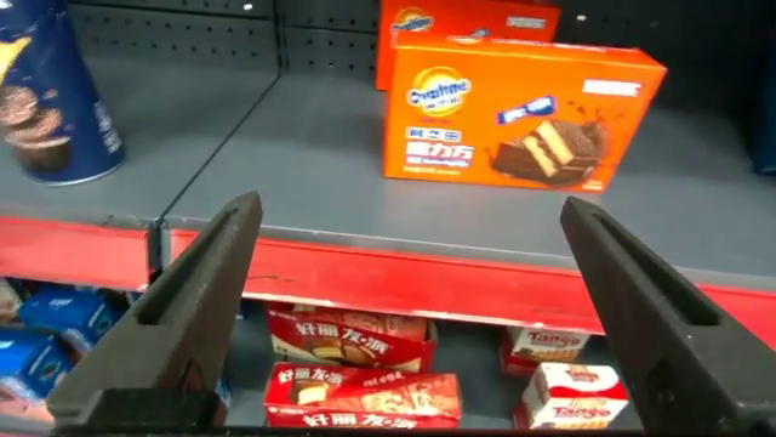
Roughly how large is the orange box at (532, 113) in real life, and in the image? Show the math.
Physical size ≈ 17.0 cm
Endpoints: (389, 103), (639, 122)
Size in the image = √((639 - 389)² + (122 - 103)²) = 251 px
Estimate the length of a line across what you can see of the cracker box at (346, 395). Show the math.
Physical size ≈ 23.0 cm
Endpoints: (266, 394), (460, 398)
Size in the image = √((460 - 266)² + (398 - 394)²) = 194 px
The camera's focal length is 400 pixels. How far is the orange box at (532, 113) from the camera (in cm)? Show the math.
Depth = focal length · physical size / size in the image = 400 · 17.0 / 251 = 27.1 cm
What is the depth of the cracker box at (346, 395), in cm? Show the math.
Depth = focal length · physical size / size in the image = 400 · 23.0 / 194 = 47.4 cm
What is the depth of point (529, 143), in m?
0.28
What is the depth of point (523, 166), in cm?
29.6
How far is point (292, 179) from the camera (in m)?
0.30
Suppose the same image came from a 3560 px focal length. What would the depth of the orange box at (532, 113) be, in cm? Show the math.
Depth = focal length · physical size / size in the image = 3560 · 17.0 / 251 = 241.1 cm
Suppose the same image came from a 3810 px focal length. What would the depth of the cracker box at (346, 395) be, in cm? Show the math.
Depth = focal length · physical size / size in the image = 3810 · 23.0 / 194 = 451.7 cm
